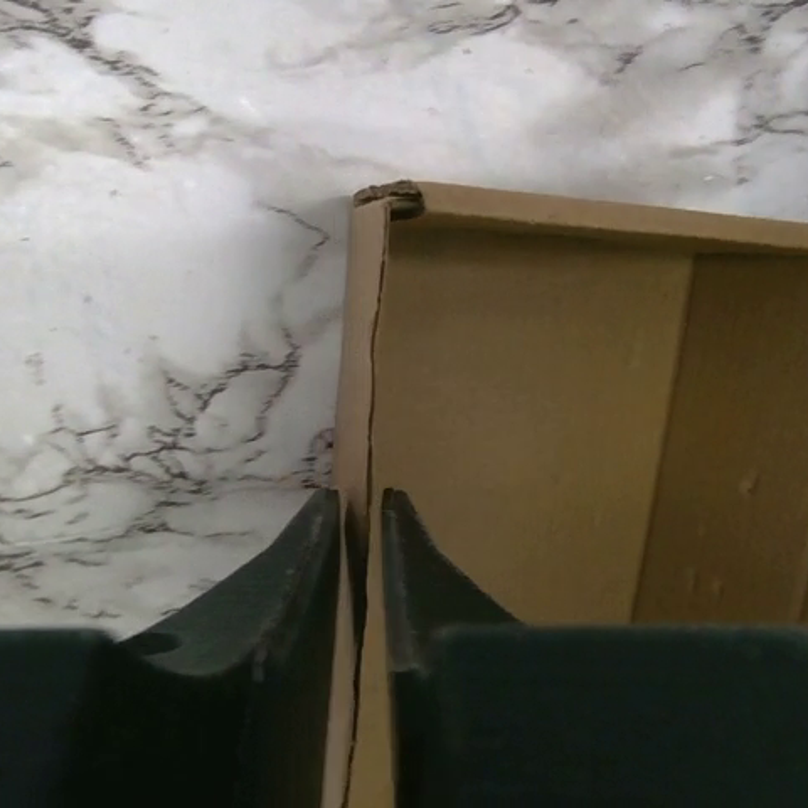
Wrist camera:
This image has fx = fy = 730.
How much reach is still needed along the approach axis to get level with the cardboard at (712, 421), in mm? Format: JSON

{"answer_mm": 36}

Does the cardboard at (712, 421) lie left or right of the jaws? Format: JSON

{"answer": "right"}

